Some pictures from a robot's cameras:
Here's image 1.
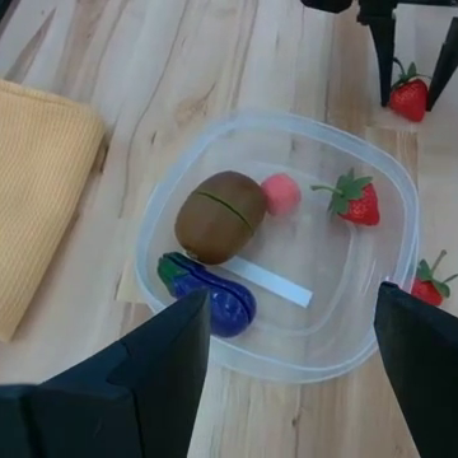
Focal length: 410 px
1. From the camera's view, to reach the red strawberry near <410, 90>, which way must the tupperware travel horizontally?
Right.
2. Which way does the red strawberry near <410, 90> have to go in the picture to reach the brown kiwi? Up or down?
Down.
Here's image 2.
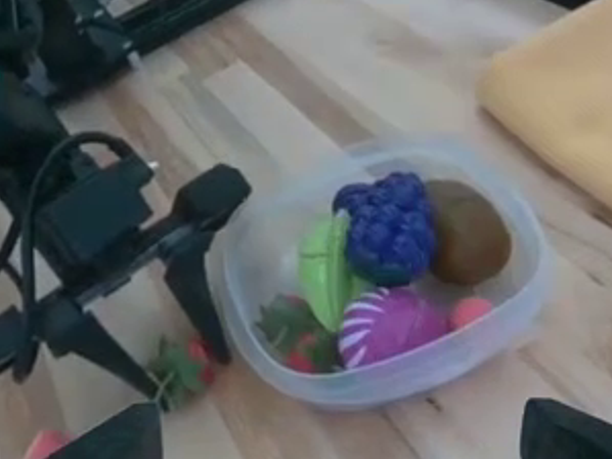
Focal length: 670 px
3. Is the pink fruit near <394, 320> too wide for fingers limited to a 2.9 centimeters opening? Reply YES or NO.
YES.
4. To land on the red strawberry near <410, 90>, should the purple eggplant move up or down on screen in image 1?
Up.
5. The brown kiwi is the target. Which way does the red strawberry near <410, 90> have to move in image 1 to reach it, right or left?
Left.
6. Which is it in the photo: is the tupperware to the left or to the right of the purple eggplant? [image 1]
Right.
